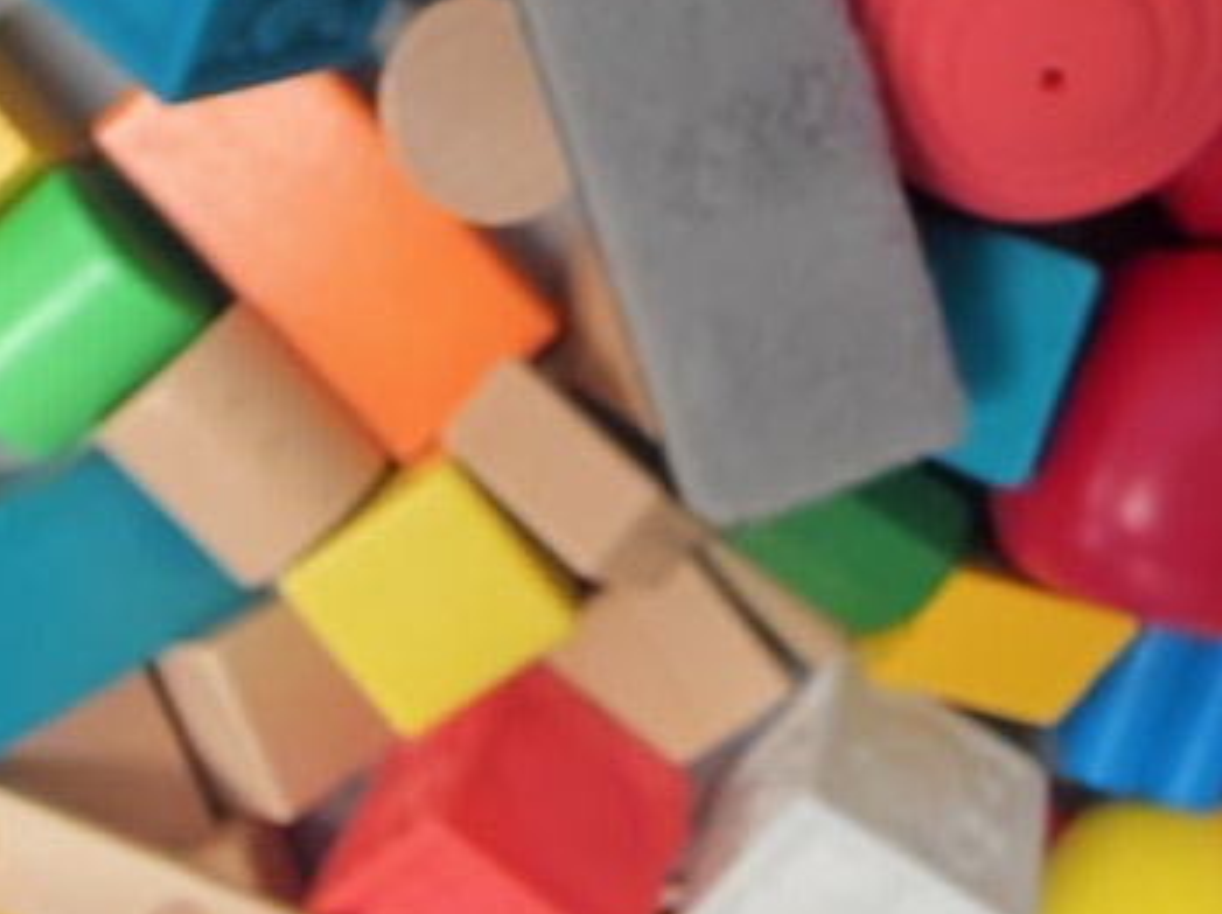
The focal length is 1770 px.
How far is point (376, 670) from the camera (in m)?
0.37
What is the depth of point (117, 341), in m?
0.35
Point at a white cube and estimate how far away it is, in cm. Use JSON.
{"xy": [863, 873], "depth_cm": 35.5}
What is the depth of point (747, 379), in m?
0.31
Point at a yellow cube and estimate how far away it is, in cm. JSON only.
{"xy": [428, 590], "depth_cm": 36.1}
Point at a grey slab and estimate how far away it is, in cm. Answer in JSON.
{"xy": [712, 113], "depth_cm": 29.8}
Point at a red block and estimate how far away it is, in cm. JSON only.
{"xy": [512, 849], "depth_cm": 35.5}
